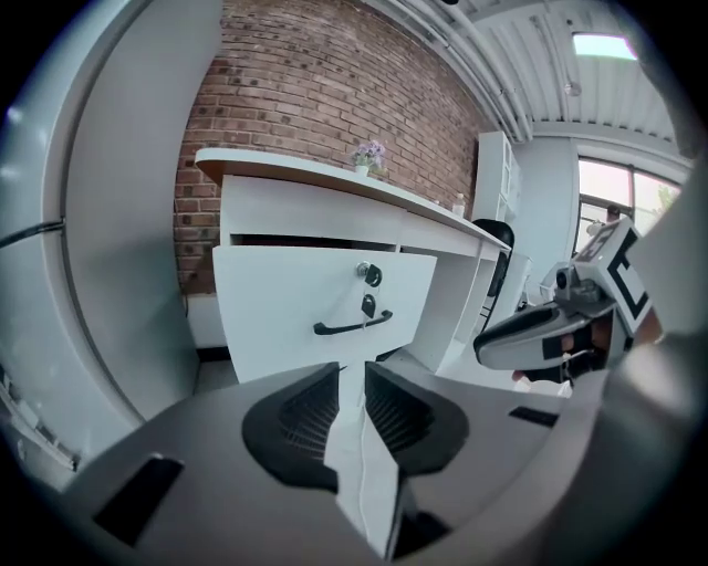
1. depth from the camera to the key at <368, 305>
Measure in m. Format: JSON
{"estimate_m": 0.18}
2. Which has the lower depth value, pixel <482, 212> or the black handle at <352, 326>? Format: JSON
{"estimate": "black handle at <352, 326>"}
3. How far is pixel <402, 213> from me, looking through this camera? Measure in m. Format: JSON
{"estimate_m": 0.33}
